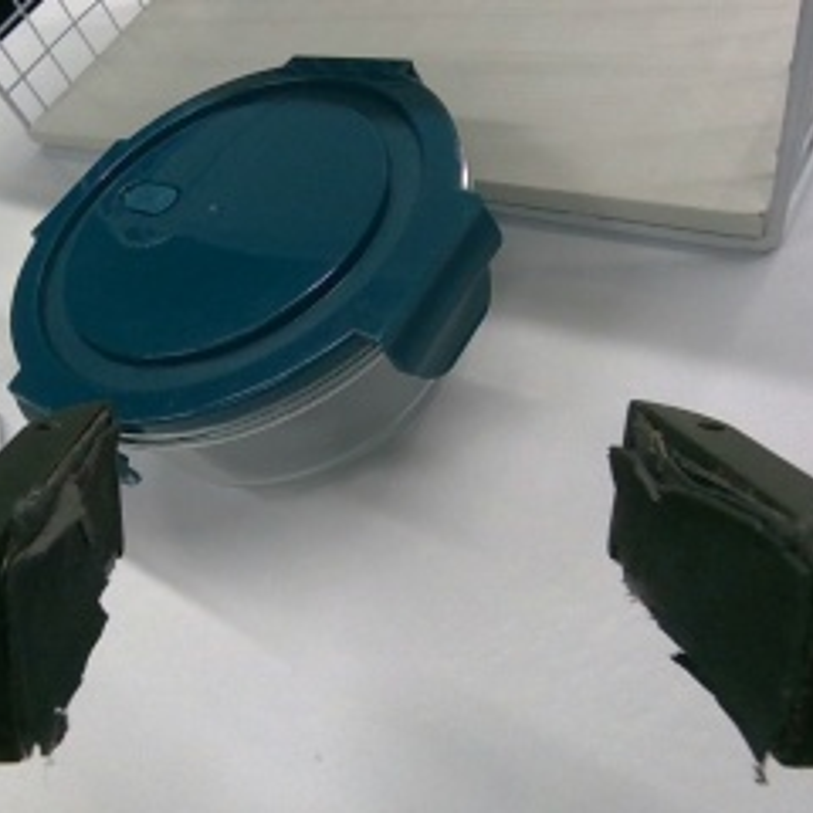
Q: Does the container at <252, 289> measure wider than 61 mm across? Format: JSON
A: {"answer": true}
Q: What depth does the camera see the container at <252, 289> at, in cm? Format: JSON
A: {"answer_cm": 19.5}
